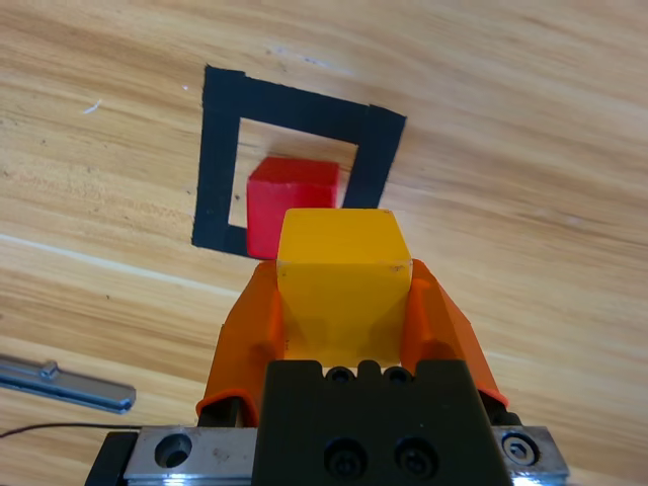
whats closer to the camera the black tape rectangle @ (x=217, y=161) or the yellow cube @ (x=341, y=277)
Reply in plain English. Out of the black tape rectangle @ (x=217, y=161) and the yellow cube @ (x=341, y=277), closest to the camera is the yellow cube.
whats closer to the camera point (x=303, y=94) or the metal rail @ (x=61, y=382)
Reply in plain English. Out of point (x=303, y=94) and the metal rail @ (x=61, y=382), closest to the camera is point (x=303, y=94).
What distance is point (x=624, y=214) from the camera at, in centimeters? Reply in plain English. The z-distance from the camera to point (x=624, y=214) is 21.0 centimeters.
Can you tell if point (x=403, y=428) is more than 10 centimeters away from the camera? nope
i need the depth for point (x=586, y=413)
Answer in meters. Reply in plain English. Seen from the camera, point (x=586, y=413) lies at a depth of 0.282 meters.
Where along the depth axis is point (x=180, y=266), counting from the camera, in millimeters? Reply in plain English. Point (x=180, y=266) has a depth from the camera of 252 millimeters.
